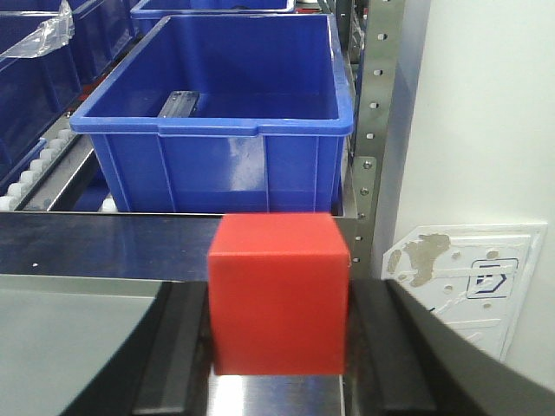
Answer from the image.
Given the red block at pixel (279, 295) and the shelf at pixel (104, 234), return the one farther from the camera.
For the red block at pixel (279, 295) versus the shelf at pixel (104, 234), the deeper object is the shelf.
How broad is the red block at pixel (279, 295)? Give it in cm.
A gripper closing on the red block at pixel (279, 295) needs an opening of about 3.4cm.
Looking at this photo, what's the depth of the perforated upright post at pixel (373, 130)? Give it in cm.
The perforated upright post at pixel (373, 130) is at a depth of 67.5cm.
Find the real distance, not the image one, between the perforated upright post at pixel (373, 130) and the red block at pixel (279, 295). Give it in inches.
A straight line from the perforated upright post at pixel (373, 130) to the red block at pixel (279, 295) would be 23.7in long.
